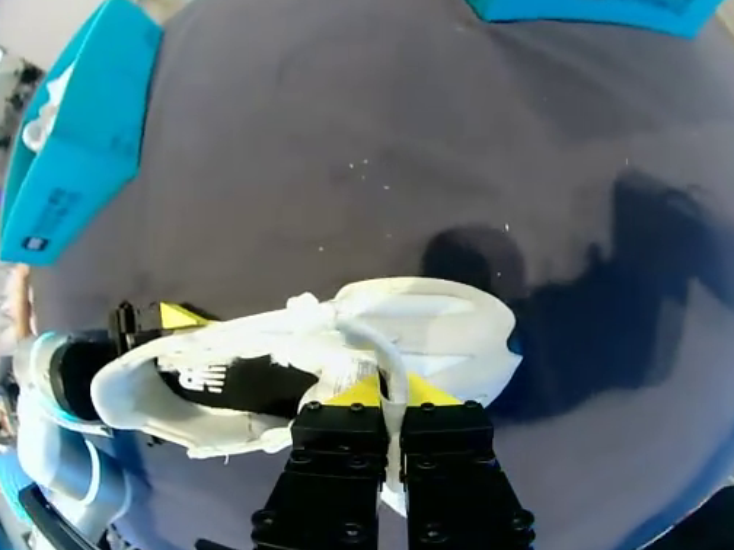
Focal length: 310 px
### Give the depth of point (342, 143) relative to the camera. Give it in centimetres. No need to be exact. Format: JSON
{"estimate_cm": 22}

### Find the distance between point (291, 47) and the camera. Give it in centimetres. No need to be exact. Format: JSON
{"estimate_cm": 24}

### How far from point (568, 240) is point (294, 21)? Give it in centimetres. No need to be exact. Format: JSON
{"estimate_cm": 34}

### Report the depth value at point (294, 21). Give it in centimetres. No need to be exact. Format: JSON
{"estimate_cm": 24}

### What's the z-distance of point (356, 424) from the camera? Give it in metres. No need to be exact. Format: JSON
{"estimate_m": 0.08}

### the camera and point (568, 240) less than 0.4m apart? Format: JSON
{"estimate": true}

